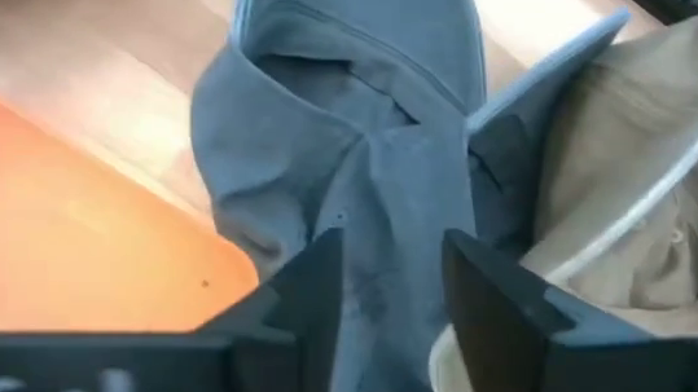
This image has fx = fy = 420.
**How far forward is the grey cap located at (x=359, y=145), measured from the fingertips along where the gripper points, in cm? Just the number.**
7.7

